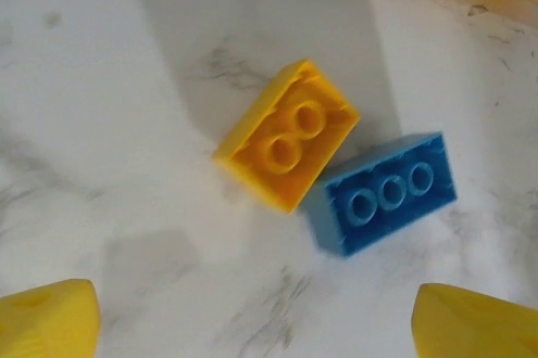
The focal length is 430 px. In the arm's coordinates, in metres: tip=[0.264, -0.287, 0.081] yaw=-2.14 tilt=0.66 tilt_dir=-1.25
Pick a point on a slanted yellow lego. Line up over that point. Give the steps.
Slanted yellow lego: pixel (290, 132)
Spot straight below the gripper: (174, 246)
Offset right in the image ≈ 0.037 m
Offset up in the image ≈ 0.043 m
Image right, in the arm's axes = (cos(yaw), sin(yaw)) = (cos(-2.14), sin(-2.14)) = (-0.539, -0.842)
Image up, in the arm's axes = (-sin(yaw), cos(yaw)) = (0.842, -0.539)
Move = offset right × image right + offset up × image up = 0.037 × (-0.539, -0.842) + 0.043 × (0.842, -0.539) = (0.016, -0.054) m
New position = tip + move = (0.264, -0.287) + (0.016, -0.054) = (0.280, -0.341) m
Length of the move = √(0.016² + (-0.054)²) = 0.056 m
Already lined up (within 0.02 m)? 0.056 ≥ 0.02, so no
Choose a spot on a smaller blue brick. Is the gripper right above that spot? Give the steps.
Smaller blue brick: pixel (370, 195)
Spot straight below the gripper: (174, 246)
Offset right in the image ≈ 0.072 m
Offset up in the image ≈ 0.020 m
Image right, in the arm's axes = (cos(yaw), sin(yaw)) = (cos(-2.14), sin(-2.14)) = (-0.539, -0.842)
Image up, in the arm's axes = (-sin(yaw), cos(yaw)) = (0.842, -0.539)
Move = offset right × image right + offset up × image up = 0.072 × (-0.539, -0.842) + 0.020 × (0.842, -0.539) = (-0.022, -0.071) m
New position = tip + move = (0.264, -0.287) + (-0.022, -0.071) = (0.242, -0.358) m
Length of the move = √((-0.022)² + (-0.071)²) = 0.074 m
Lined up (within 0.02 m)? 0.074 ≥ 0.02, so no
